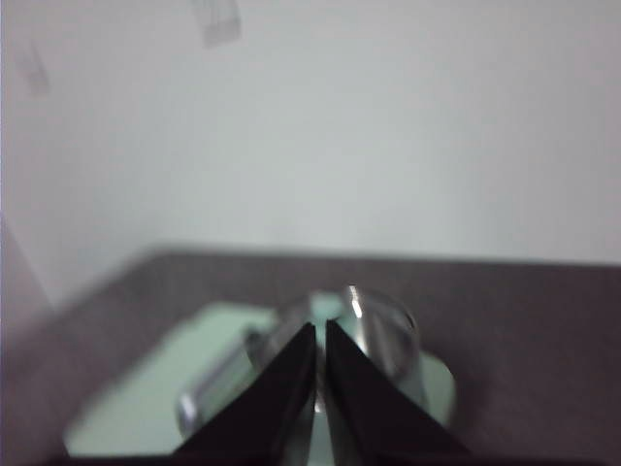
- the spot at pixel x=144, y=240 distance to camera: 1.09 m
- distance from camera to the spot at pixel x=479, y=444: 0.45 m
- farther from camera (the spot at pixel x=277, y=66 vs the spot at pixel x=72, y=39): the spot at pixel x=72, y=39
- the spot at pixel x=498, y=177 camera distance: 0.68 m
